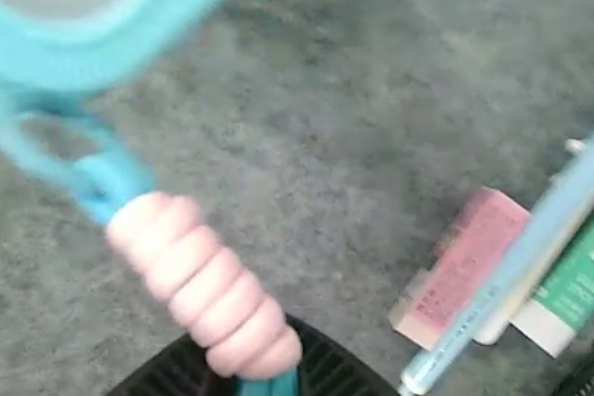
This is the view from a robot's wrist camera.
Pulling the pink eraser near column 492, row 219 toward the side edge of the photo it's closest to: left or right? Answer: right
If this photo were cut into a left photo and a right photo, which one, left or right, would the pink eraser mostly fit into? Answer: right
